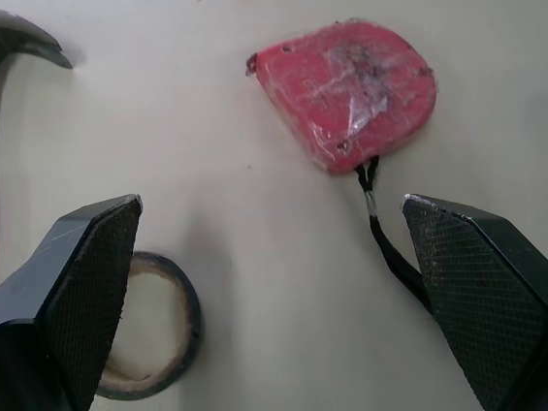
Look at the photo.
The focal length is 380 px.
[INFO] the dark tape roll at (145, 329) depth: 116 mm
[INFO] distance camera to the red tape measure at (348, 91): 137 mm
[INFO] the red tape measure at (348, 91) breadth: 58 mm
